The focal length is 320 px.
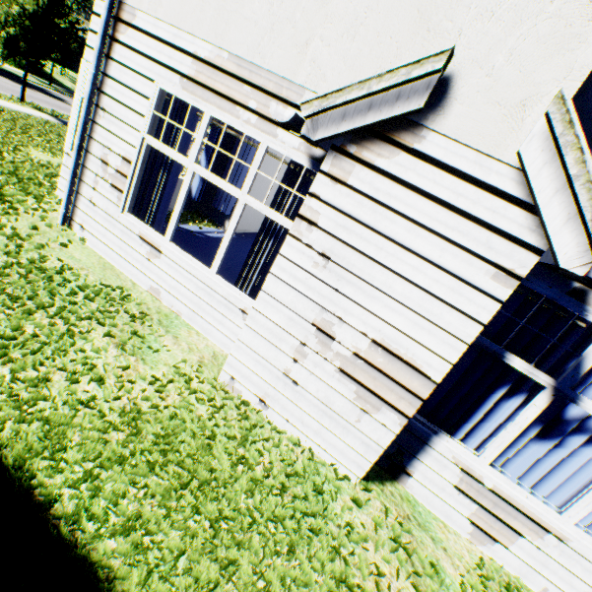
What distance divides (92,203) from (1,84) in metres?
23.7

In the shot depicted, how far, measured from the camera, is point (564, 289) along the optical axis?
290 cm

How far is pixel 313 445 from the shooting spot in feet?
11.8

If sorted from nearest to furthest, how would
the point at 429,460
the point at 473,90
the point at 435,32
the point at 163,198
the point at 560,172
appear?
the point at 560,172 → the point at 473,90 → the point at 435,32 → the point at 429,460 → the point at 163,198

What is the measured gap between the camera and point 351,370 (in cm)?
326

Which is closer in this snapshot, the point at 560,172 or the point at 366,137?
the point at 560,172

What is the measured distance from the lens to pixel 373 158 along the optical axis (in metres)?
2.80

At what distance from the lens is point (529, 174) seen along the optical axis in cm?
229

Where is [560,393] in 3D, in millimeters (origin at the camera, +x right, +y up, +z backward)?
(2640, -967, -3092)

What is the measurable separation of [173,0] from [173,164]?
196 cm

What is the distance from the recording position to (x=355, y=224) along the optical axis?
297cm

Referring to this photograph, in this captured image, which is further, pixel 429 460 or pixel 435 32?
pixel 429 460

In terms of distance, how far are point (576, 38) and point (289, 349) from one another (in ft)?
11.2

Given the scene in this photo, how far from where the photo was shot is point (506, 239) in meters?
2.51

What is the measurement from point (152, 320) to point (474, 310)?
13.0ft

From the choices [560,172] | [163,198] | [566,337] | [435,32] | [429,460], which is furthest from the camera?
[163,198]

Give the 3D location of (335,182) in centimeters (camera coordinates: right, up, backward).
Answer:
(38, 108, -298)

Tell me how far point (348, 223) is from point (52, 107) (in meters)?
26.6

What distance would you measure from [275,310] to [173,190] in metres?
2.86

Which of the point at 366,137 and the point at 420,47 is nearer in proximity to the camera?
the point at 366,137

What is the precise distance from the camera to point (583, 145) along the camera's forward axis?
2079mm

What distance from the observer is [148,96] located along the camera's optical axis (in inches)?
172

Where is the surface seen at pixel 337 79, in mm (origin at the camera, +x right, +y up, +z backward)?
(455, 2347, -3359)
